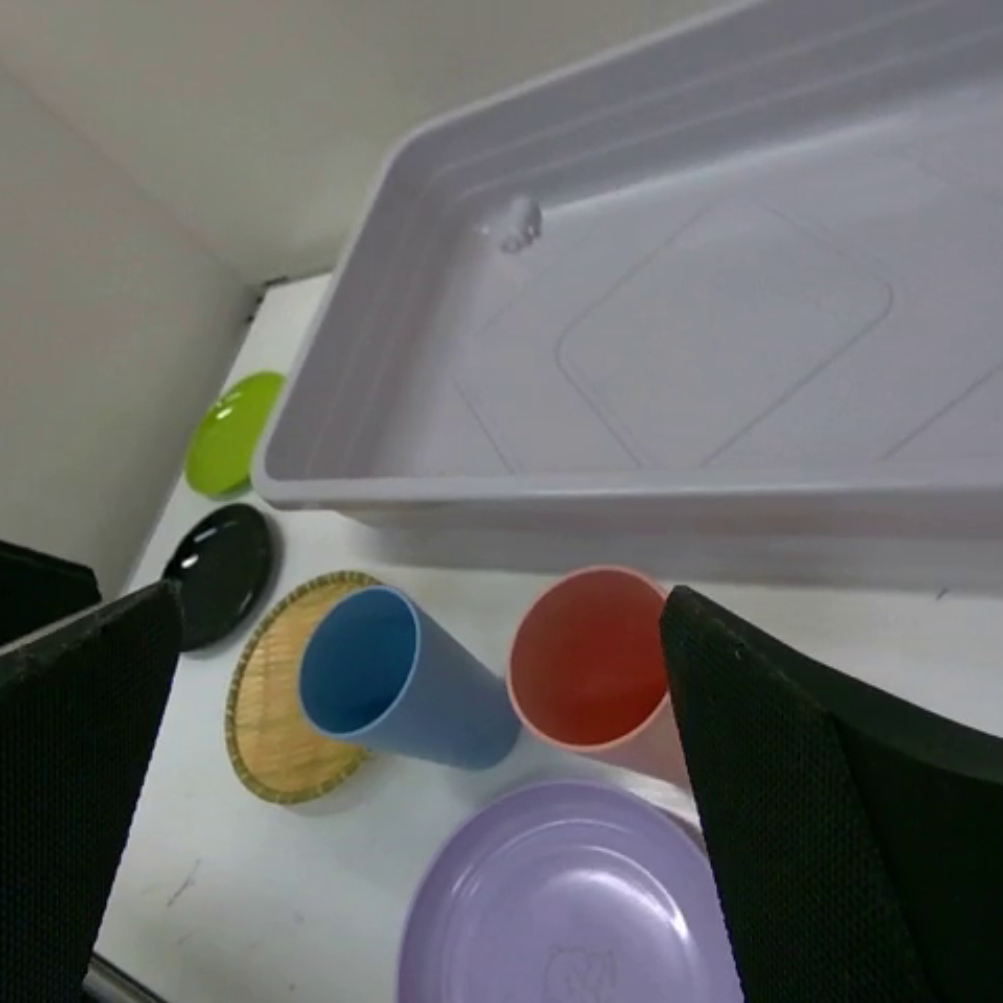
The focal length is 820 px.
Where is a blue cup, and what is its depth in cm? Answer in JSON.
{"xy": [421, 678], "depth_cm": 42.6}
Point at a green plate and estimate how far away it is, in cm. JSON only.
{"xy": [220, 450], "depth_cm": 87.5}
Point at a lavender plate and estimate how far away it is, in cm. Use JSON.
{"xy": [569, 893], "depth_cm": 44.7}
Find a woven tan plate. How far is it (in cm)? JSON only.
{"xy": [287, 763], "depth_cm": 59.7}
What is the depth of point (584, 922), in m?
0.435
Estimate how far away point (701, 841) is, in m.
0.419
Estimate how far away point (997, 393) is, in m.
0.440
